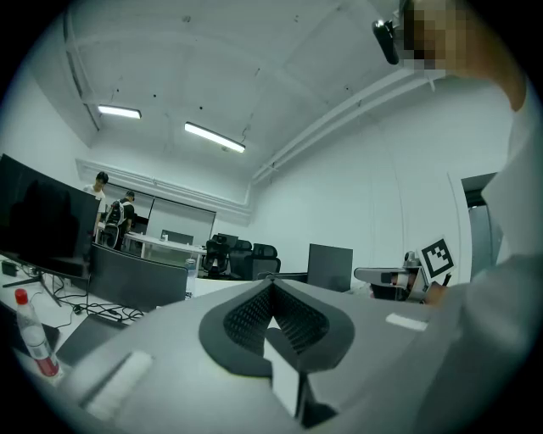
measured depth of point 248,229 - 384 cm
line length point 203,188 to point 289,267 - 286 cm
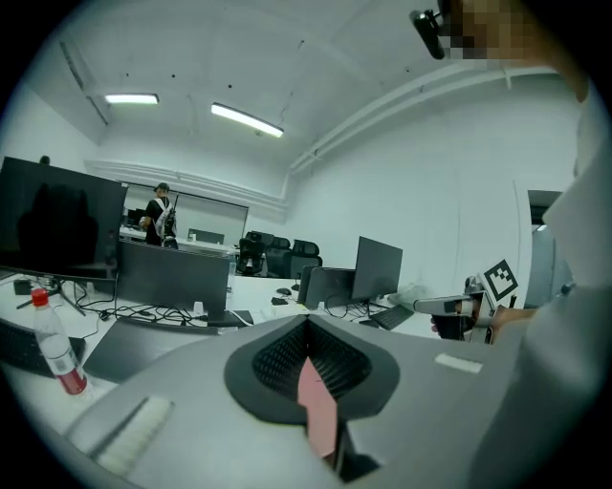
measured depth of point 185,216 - 278 cm
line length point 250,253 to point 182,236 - 184 cm
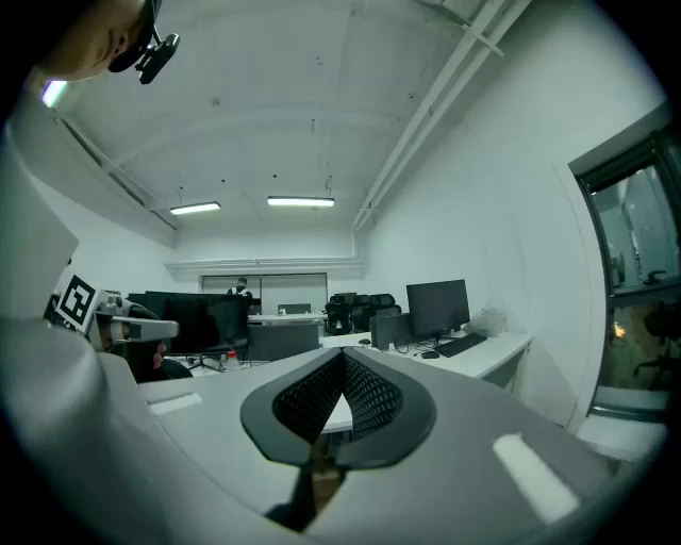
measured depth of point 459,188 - 135 cm
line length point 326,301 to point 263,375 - 419 cm
